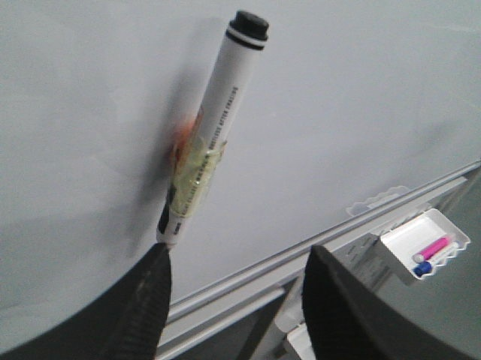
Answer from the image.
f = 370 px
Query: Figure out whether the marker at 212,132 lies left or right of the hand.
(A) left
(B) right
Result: (A)
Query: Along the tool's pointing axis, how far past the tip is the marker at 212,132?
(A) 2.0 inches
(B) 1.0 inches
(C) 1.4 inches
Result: (A)
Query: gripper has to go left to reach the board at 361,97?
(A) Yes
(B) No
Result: (B)
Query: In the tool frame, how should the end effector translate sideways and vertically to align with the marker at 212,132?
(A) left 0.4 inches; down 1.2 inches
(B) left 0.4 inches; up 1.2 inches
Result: (B)
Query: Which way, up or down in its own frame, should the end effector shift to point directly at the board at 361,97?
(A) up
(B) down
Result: (A)
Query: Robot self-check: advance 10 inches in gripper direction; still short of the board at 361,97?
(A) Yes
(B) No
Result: (B)
